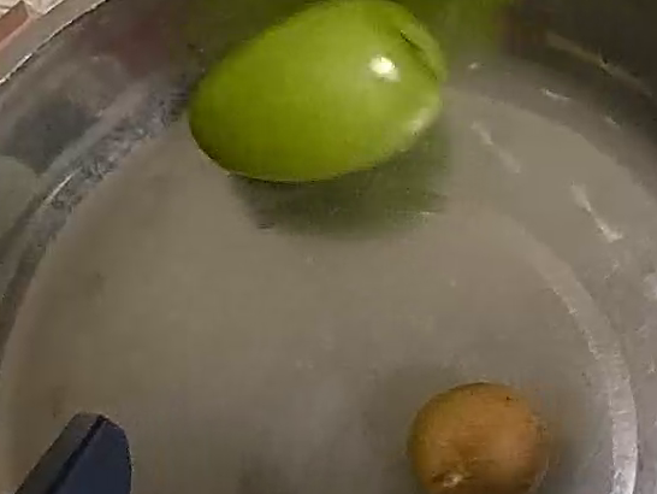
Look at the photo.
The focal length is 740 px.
Query: Which is horizontally closer to the image's right edge, the small brown fruit at 481,450 or the green fruit at 319,104?
Result: The small brown fruit
Query: In image terms, which way, left or right, should the gripper shift to go from the green fruit at 319,104 over to the small brown fruit at 481,450?
Result: Right
